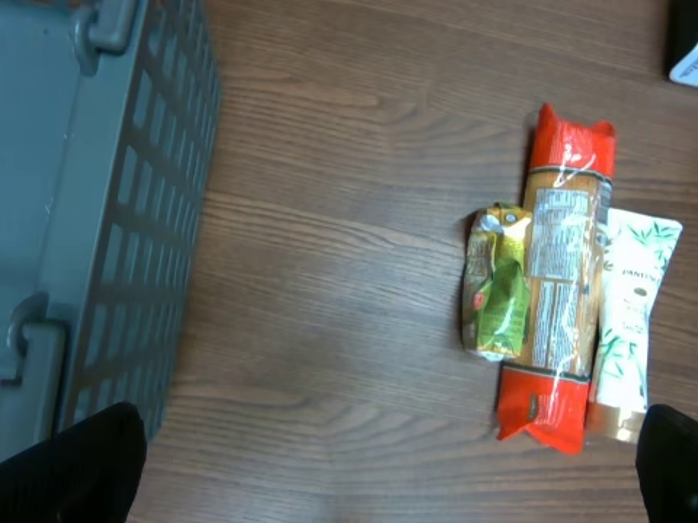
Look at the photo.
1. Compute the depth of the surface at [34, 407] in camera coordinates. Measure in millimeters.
Somewhere near 161 mm.
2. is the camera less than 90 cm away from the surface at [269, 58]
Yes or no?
yes
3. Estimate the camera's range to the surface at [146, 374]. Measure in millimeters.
315 mm, roughly.
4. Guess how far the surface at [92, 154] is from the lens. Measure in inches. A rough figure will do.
8 in.
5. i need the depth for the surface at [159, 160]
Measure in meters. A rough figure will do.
It's roughly 0.27 m from the lens.
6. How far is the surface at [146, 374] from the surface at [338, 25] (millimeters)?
I'd say 353 mm.
